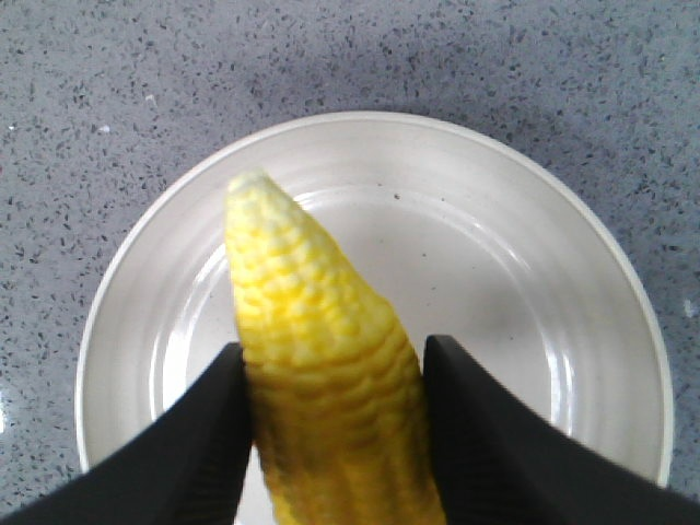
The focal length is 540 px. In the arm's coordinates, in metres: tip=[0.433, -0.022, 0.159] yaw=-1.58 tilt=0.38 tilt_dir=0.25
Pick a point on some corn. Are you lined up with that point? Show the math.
Corn: pixel (334, 372)
Spot straight below the gripper: (338, 376)
Error right in the image ≈ 0.001 m
Error up in the image ≈ 0.006 m
Image right, in the arm's axes = (cos(yaw), sin(yaw)) = (cos(-1.58), sin(-1.58)) = (-0.009, -1.000)
Image up, in the arm's axes = (-sin(yaw), cos(yaw)) = (1.000, -0.009)
Move = error right × image right + error up × image up = 0.001 × (-0.009, -1.000) + 0.006 × (1.000, -0.009) = (0.006, -0.001) m
Target = tip + move = (0.433, -0.022) + (0.006, -0.001) = (0.439, -0.023) m
Length of the move = √(0.006² + (-0.001)²) = 0.006 m
Lined up (within 0.02 m)? 0.006 < 0.02, so yes
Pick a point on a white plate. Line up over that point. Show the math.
White plate: pixel (485, 252)
Spot straight below the gripper: (338, 376)
Error right in the image ≈ 0.046 m
Error up in the image ≈ 0.026 m
Image right, in the arm's axes = (cos(yaw), sin(yaw)) = (cos(-1.58), sin(-1.58)) = (-0.009, -1.000)
Image up, in the arm's axes = (-sin(yaw), cos(yaw)) = (1.000, -0.009)
Move = error right × image right + error up × image up = 0.046 × (-0.009, -1.000) + 0.026 × (1.000, -0.009) = (0.026, -0.046) m
Target = tip + move = (0.433, -0.022) + (0.026, -0.046) = (0.459, -0.068) m
Length of the move = √(0.026² + (-0.046)²) = 0.053 m
Already lined up (within 0.02 m)? 0.053 ≥ 0.02, so no
